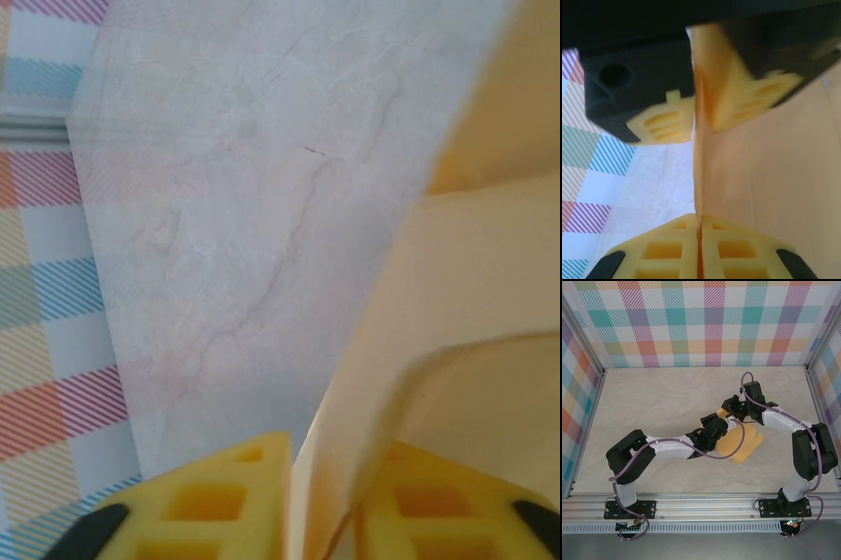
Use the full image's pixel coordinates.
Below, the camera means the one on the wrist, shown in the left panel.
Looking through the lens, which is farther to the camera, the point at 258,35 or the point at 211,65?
the point at 211,65

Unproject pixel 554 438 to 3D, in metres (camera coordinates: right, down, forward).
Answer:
(0.081, 0.047, 0.129)

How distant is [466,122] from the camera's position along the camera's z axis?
6.97 inches

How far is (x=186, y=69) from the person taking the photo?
1.193 feet

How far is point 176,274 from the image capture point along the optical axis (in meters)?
0.444

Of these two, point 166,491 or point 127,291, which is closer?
point 166,491

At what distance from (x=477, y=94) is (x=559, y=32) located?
0.036 metres

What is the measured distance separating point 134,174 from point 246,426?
28.8 cm

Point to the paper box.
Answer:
(548, 292)

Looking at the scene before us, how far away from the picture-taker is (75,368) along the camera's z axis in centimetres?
70.2

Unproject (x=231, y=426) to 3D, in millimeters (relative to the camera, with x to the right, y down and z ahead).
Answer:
(-41, 127, 401)

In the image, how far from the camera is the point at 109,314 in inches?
26.33

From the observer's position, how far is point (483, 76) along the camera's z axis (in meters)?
0.170

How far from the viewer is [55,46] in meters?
0.549

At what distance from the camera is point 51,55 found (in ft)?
1.852

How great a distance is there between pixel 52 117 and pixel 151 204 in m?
0.365

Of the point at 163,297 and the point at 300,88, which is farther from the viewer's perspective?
the point at 163,297
